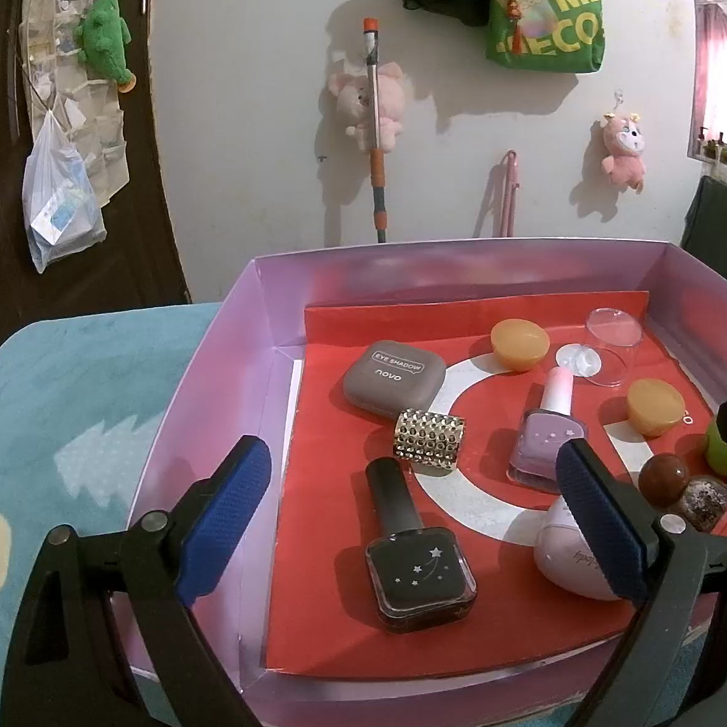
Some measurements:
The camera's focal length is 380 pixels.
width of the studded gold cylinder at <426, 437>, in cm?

3.0 centimeters

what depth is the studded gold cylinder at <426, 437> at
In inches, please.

6.6 inches

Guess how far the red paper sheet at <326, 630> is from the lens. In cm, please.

10.8 centimeters

